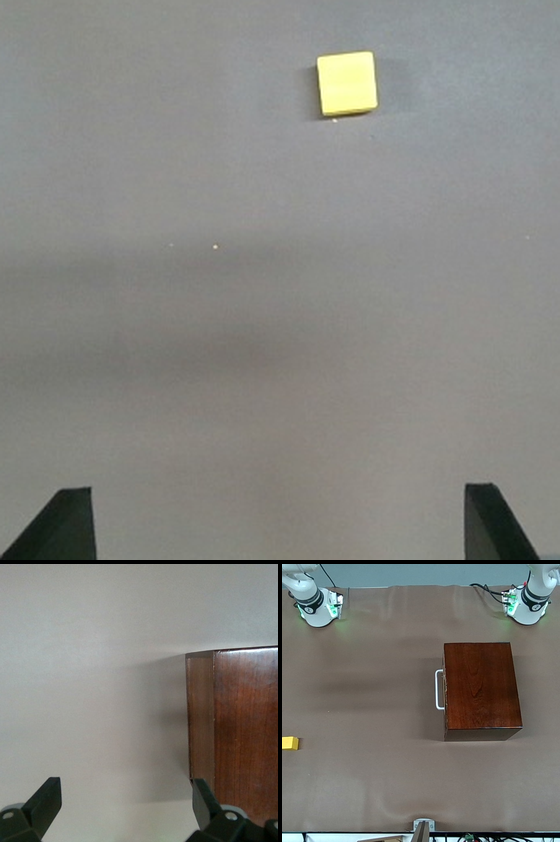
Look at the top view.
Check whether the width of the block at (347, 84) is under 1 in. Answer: nope
